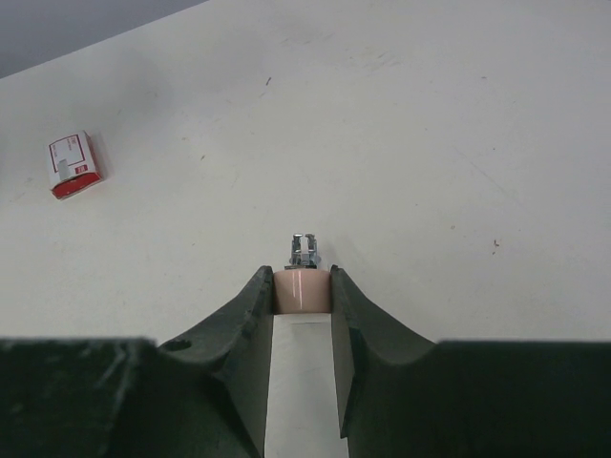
How much jaw opening does the small red-and-white box require, in centimeters? -> 4.0
How far back from the lens is the small red-and-white box, in centimeters? -> 32.1
